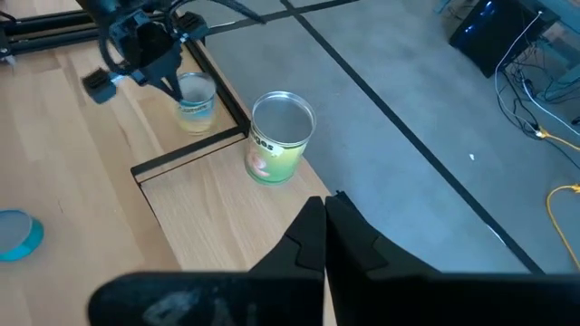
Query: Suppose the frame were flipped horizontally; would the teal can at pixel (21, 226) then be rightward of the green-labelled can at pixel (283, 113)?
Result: yes
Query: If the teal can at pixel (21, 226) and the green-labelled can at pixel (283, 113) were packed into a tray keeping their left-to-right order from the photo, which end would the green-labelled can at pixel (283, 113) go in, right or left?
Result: right
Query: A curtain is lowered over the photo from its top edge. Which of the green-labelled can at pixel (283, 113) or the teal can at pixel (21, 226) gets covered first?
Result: the green-labelled can
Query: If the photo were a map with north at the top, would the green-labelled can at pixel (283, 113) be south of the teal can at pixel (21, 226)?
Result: no
